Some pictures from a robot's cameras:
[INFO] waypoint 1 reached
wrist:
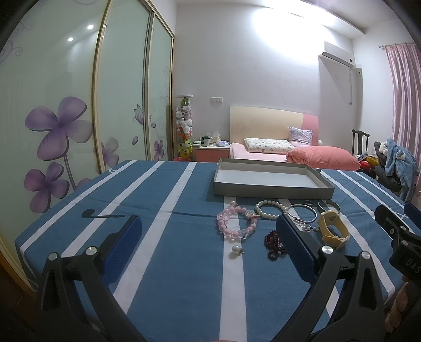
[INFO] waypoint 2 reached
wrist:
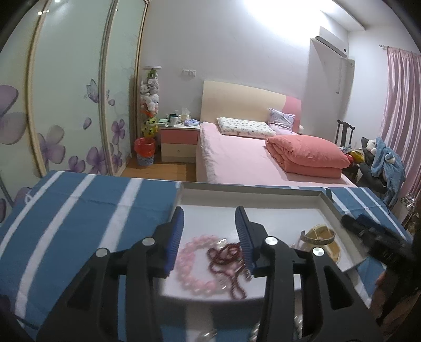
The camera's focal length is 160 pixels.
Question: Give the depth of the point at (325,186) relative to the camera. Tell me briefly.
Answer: 1.02 metres from the camera.

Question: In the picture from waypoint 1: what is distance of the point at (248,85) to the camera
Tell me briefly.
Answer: 2.12 metres.

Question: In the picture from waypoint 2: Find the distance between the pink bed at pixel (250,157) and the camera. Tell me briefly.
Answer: Looks like 1.27 metres.

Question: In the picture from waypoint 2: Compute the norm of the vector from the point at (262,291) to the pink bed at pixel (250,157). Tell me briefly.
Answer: 1.17 metres or so.

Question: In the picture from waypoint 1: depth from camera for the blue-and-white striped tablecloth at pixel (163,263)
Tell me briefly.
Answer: Close to 0.19 metres.

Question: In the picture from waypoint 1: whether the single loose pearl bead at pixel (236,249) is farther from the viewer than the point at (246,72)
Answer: No.

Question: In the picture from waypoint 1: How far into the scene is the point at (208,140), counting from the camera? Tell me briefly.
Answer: 2.22 metres.

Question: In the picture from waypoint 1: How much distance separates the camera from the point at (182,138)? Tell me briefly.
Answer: I'd say 2.25 metres.

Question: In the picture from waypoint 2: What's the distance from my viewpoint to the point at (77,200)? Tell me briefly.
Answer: Estimated at 0.24 metres.

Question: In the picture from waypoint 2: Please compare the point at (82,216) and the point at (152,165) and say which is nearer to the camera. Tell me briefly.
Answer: The point at (82,216) is in front.

